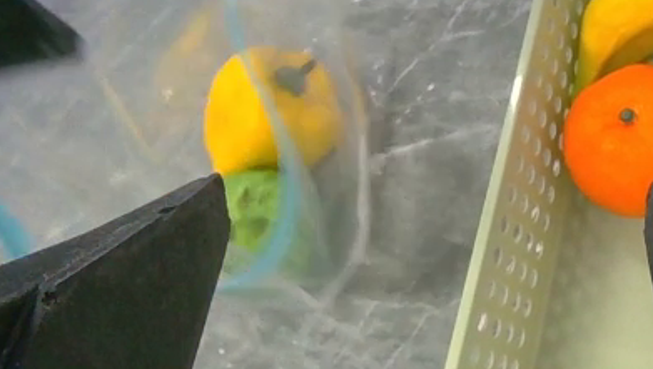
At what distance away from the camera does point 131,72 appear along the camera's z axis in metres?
0.623

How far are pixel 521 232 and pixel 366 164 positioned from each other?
0.478 ft

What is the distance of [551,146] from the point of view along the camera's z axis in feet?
1.185

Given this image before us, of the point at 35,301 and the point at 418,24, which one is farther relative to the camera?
the point at 418,24

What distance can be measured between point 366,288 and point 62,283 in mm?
347

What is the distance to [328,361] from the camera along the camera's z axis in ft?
1.436

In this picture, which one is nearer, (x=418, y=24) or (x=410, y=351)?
(x=410, y=351)

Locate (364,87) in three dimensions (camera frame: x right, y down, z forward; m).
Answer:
(0.027, -0.065, 0.488)

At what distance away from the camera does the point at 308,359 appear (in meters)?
0.446

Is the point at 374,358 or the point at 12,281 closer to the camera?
the point at 12,281

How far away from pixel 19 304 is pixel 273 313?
1.257 feet

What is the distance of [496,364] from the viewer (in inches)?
13.10

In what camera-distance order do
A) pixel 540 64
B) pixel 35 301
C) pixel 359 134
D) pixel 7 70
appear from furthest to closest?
pixel 359 134 > pixel 540 64 > pixel 7 70 > pixel 35 301

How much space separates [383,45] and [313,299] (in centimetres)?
17.3

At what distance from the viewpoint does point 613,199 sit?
322 mm

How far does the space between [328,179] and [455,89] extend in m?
0.097

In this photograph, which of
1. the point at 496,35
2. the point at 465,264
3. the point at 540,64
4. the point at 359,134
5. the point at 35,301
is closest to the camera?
the point at 35,301

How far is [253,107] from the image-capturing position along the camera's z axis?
408 millimetres

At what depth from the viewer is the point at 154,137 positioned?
58.1 centimetres

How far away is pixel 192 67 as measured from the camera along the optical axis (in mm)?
586

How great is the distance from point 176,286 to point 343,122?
33.9cm

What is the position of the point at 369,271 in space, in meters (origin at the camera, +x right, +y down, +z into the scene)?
(0.027, 0.051, 0.441)

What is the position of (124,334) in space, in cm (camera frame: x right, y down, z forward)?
(-2.8, 2.1, 11.5)
